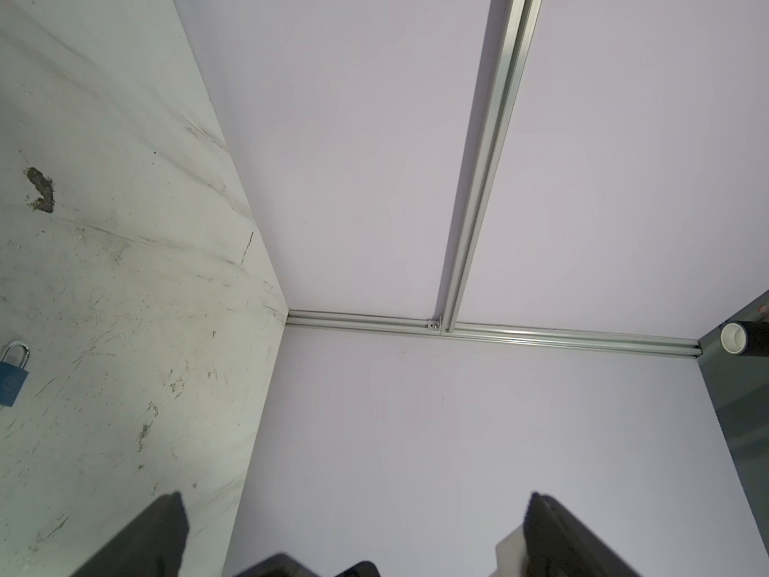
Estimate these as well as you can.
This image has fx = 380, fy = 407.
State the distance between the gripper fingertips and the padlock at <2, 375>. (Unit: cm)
about 29.4 centimeters
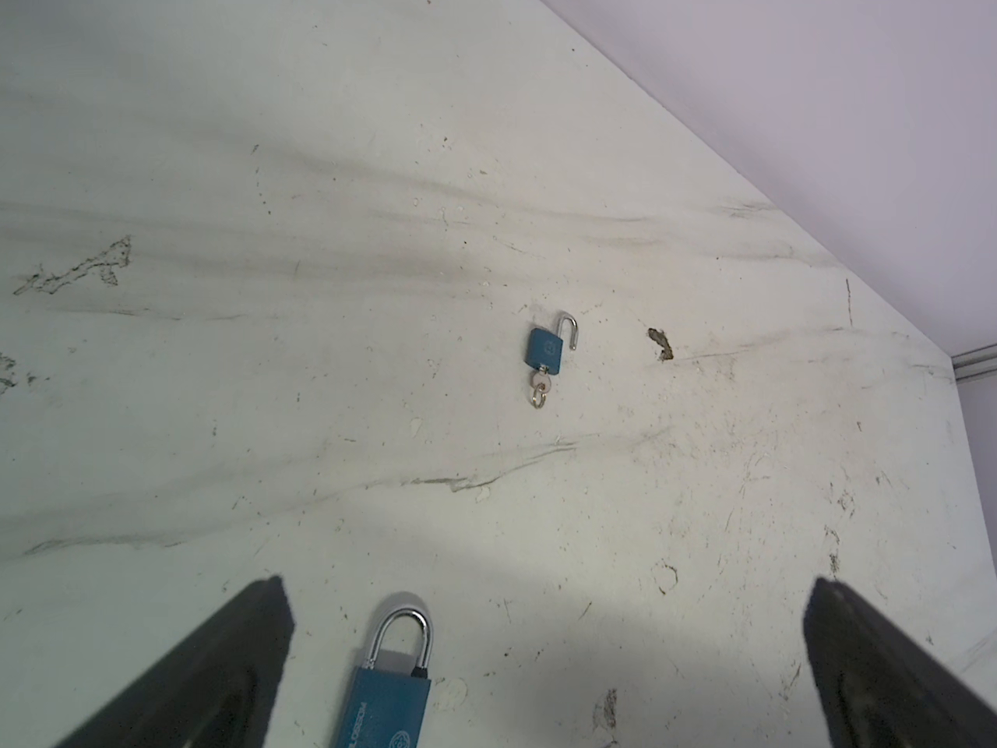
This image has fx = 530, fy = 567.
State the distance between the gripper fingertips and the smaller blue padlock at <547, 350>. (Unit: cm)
about 27.4 centimeters
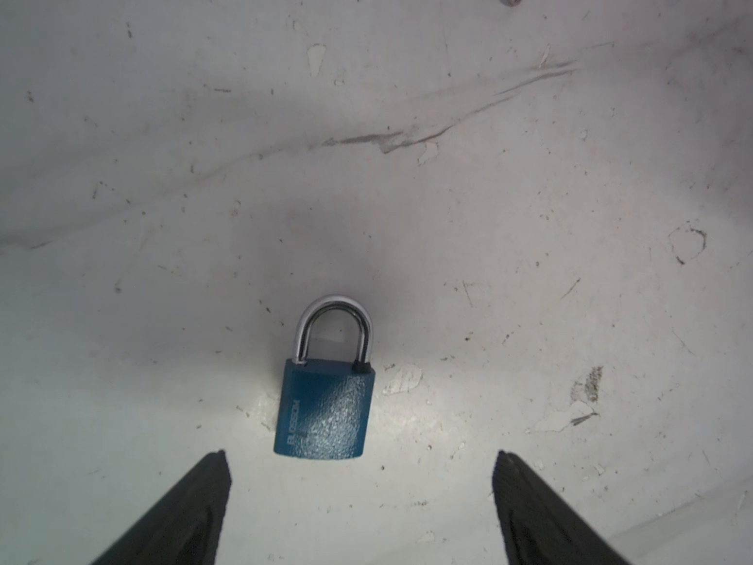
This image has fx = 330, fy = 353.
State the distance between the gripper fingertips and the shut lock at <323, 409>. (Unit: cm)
about 4.1 centimeters
